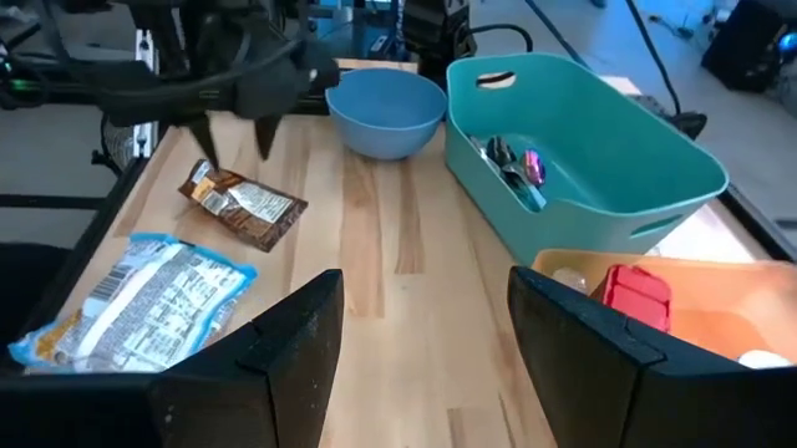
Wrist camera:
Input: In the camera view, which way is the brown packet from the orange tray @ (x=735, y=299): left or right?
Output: Left
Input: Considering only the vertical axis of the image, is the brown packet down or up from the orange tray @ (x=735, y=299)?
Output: Up
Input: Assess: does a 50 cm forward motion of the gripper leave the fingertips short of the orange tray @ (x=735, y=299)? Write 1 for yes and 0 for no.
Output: 0
